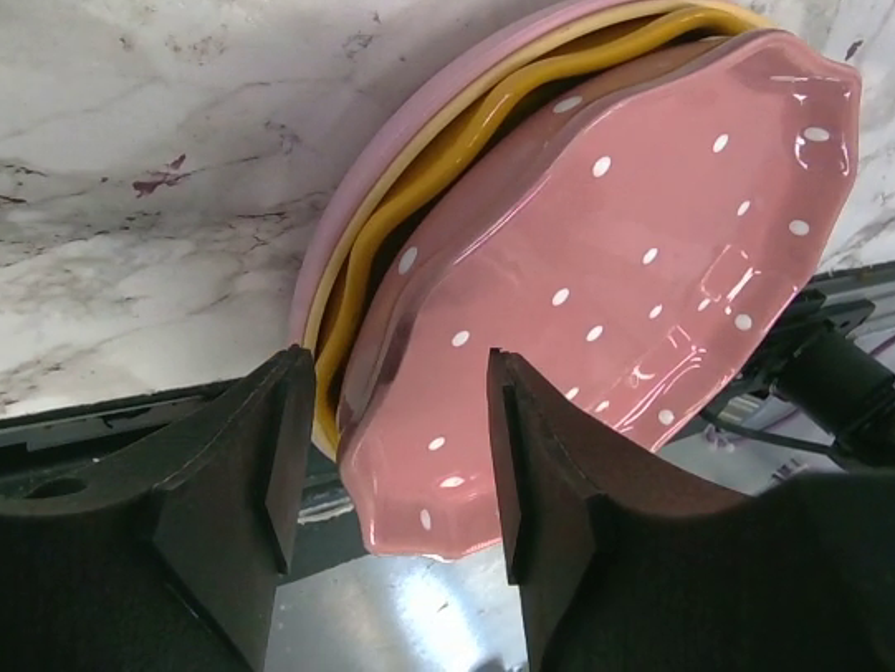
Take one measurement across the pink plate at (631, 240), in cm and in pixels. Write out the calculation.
Real span ≈ 16.9 cm
Edges: (359, 515), (818, 56)
Span in the image = √((818 − 359)² + (515 − 56)²) = 649 px
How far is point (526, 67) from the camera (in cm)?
15.1
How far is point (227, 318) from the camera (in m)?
0.197
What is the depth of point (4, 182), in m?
0.140
